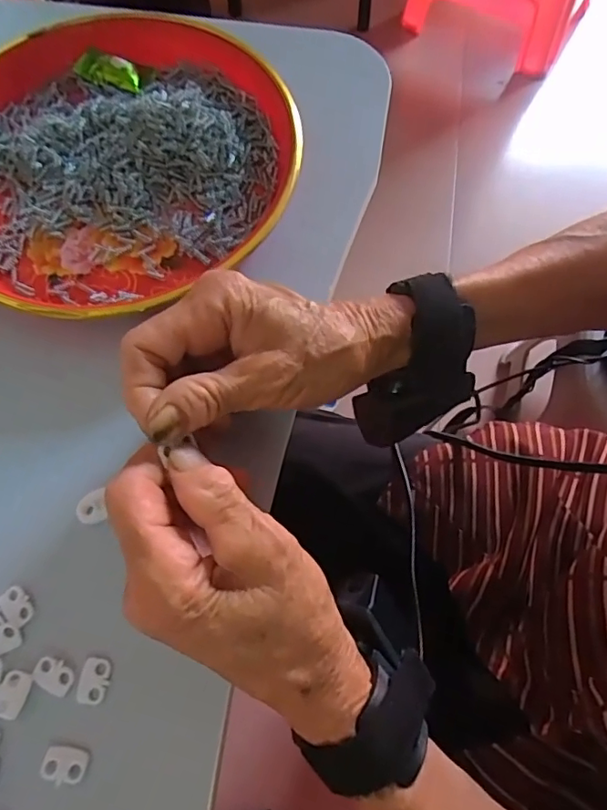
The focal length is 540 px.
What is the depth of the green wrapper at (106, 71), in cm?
35.2
